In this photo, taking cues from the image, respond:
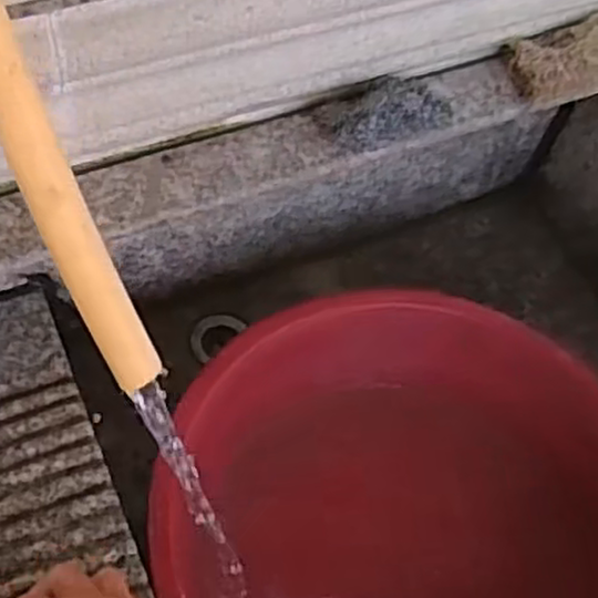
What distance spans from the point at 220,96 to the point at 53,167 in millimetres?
308

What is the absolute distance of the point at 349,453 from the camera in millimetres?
684

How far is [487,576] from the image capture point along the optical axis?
64.9cm

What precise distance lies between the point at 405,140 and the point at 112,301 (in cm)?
36.8

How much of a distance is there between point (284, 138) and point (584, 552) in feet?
1.249

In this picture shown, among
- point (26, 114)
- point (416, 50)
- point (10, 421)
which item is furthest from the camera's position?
point (416, 50)

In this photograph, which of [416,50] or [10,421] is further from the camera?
[416,50]

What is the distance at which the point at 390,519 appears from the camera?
0.673m

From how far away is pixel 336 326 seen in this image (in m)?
0.678

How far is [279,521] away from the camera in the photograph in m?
0.666

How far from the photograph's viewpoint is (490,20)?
67.5cm

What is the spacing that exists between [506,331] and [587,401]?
0.258ft

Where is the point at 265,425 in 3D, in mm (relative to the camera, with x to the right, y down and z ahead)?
(-29, 104, 668)

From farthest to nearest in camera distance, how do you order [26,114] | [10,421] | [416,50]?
[416,50] > [10,421] > [26,114]

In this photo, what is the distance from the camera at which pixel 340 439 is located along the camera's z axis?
2.248 ft

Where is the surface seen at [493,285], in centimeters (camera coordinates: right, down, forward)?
(19.1, -1.4, 85.3)

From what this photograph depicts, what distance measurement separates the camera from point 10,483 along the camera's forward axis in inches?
21.92

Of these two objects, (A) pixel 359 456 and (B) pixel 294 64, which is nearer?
(B) pixel 294 64

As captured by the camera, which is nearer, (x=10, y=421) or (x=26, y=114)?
(x=26, y=114)

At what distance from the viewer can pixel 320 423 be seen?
0.682m

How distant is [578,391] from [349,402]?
0.575ft

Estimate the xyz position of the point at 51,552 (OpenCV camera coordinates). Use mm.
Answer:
(-166, 170, 529)

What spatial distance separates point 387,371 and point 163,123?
27.1 cm
